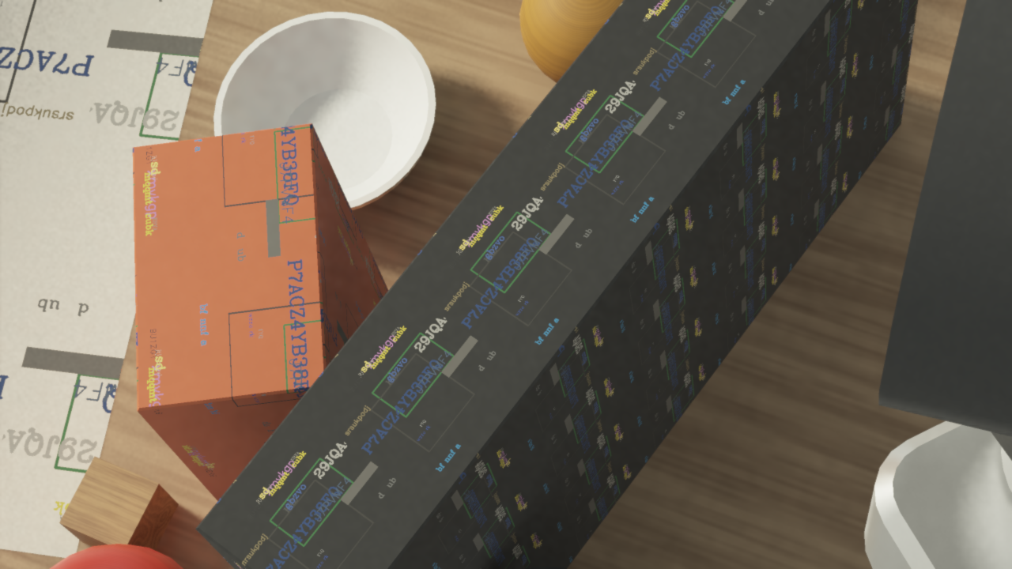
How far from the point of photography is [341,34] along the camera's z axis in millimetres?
876

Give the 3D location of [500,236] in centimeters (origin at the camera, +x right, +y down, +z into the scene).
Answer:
(-0.2, -1.5, 64.4)

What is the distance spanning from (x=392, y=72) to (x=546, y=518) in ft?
0.779

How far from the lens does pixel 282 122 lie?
0.883 metres

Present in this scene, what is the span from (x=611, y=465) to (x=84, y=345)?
0.241 m

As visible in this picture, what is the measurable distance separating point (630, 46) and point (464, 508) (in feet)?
0.525

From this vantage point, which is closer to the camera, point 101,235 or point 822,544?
point 822,544

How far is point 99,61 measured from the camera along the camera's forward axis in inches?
35.88

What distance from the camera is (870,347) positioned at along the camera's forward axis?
32.24 inches

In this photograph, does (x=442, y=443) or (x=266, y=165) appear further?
(x=266, y=165)

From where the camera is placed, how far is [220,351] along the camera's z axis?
0.667 meters

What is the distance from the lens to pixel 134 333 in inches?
33.83

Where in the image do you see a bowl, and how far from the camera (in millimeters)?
[338, 93], 886 millimeters

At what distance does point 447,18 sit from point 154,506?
253mm

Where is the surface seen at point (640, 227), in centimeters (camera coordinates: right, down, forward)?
(4.2, -1.8, 64.0)

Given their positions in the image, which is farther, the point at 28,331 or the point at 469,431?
the point at 28,331

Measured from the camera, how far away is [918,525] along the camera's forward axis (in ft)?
1.539

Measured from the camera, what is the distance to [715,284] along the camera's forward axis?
2.437ft
